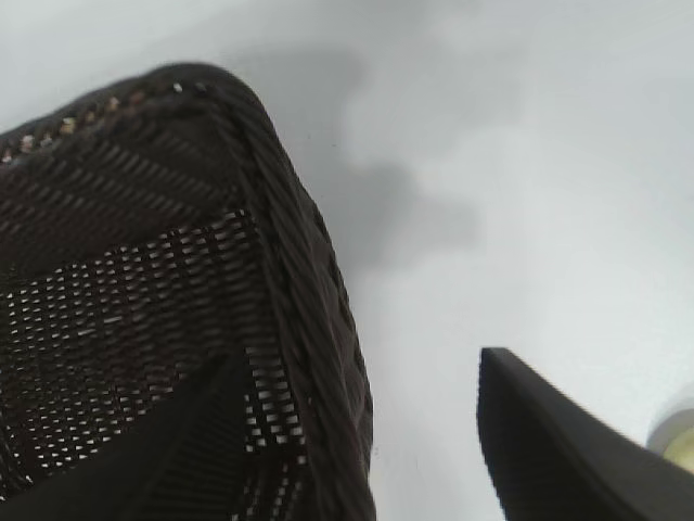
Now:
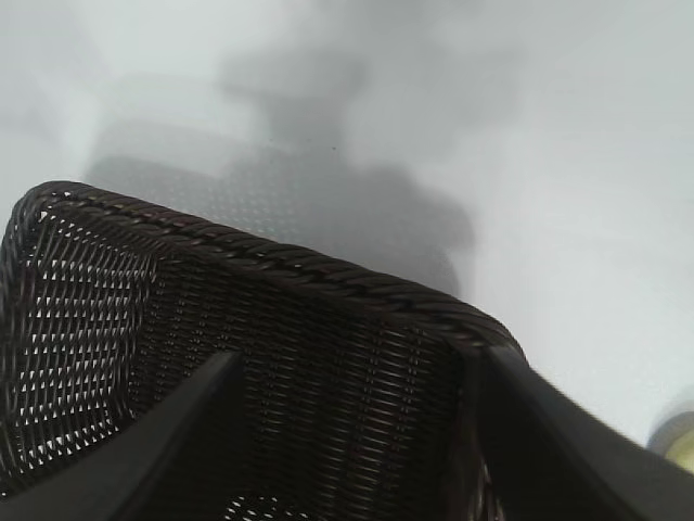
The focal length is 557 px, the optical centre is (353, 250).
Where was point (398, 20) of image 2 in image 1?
[381, 16]
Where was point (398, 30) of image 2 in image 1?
[381, 27]
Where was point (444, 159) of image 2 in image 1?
[427, 157]
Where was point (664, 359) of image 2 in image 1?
[647, 359]
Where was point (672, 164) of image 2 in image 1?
[656, 162]
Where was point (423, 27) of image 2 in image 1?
[406, 24]
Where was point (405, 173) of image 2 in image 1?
[388, 171]
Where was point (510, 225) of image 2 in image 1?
[493, 223]
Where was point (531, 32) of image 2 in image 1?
[515, 28]
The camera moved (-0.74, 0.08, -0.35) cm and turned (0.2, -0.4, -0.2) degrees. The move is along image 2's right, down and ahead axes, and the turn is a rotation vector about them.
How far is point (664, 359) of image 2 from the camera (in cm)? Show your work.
Same point in image 1: (647, 359)
Lens distortion: too large to triangulate
Depth by eye ≈ 28.5 cm
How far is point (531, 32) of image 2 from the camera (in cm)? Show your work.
Same point in image 1: (515, 28)
Lens distortion: small
Without the rotation = (515, 28) rotated by (-0.2, 0.4, 0.2) degrees = (520, 30)
Disparity in x = 520 - 531 = -11 px
Pixels from centre = 520 - 353 = 167 px
Depth = (focal length * move right - pixels from centre * move ahead) / disparity = (557 * (-0.74) - 167 * (-0.35)) / (-11) = (-412.18 - (-58.45)) / (-11) = -353.73 / (-11) = 32.2 cm
